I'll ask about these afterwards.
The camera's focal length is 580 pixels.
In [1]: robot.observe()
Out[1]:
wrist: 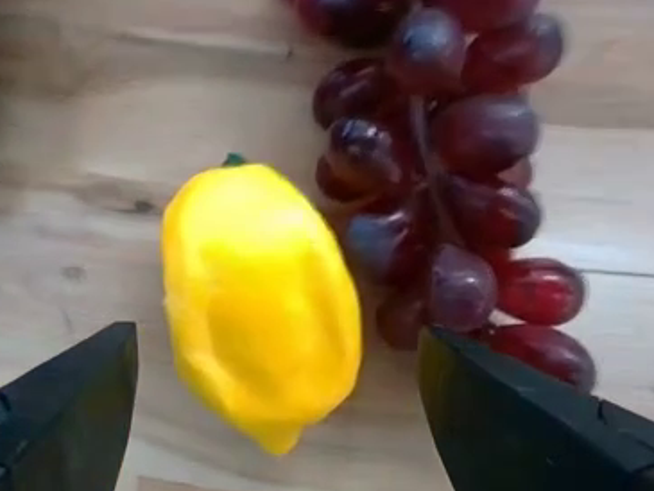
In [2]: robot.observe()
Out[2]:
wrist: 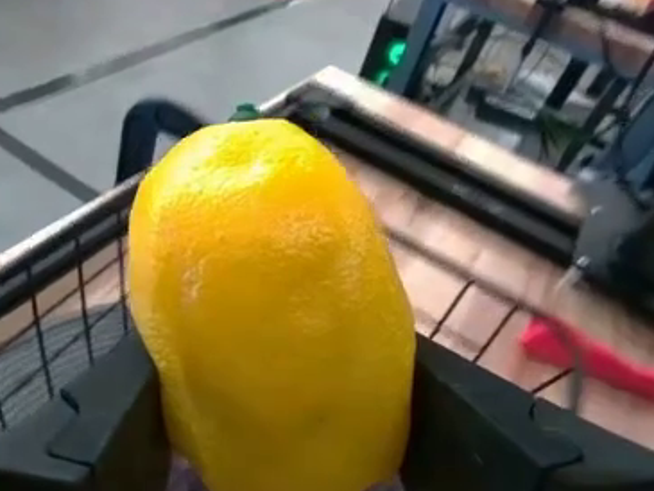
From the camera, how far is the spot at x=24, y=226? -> Its depth is about 59.0 inches.
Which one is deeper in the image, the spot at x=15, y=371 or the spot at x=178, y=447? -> The spot at x=15, y=371 is further away.
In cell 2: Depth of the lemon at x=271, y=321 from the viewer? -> I'd say 3.1 inches.
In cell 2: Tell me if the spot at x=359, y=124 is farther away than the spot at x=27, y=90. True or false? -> False
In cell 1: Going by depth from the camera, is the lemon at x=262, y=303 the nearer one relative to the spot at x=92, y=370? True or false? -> False
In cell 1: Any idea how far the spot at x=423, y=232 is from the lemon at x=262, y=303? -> About 1.6 inches.
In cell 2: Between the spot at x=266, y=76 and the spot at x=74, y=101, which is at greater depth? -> The spot at x=266, y=76, it's more distant.
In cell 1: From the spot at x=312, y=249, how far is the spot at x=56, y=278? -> ~3.4 inches
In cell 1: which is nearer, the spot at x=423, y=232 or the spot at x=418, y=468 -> The spot at x=423, y=232 is nearer the lens.
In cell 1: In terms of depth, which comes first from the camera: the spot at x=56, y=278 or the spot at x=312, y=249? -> The spot at x=312, y=249, I think.
